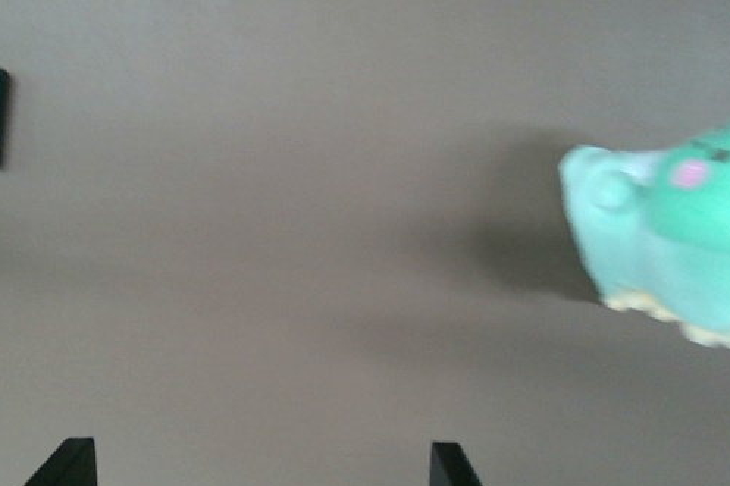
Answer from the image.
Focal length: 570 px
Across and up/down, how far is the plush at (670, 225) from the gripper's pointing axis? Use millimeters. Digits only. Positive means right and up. +221, +54
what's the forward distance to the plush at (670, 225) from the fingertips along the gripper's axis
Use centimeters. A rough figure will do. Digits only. 16
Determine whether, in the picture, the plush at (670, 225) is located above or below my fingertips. above
